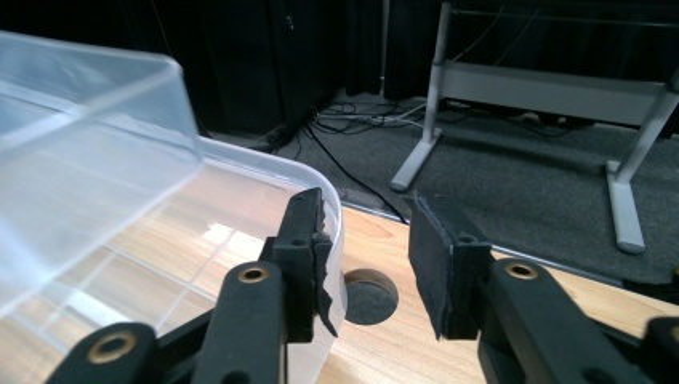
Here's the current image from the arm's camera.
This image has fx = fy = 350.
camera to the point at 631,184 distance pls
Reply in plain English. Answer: 1.37 metres from the camera.
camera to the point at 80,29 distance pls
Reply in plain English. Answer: 1.16 metres from the camera.
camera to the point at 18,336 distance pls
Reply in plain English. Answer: 0.24 metres from the camera.
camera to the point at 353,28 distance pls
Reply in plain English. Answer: 1.82 metres from the camera.
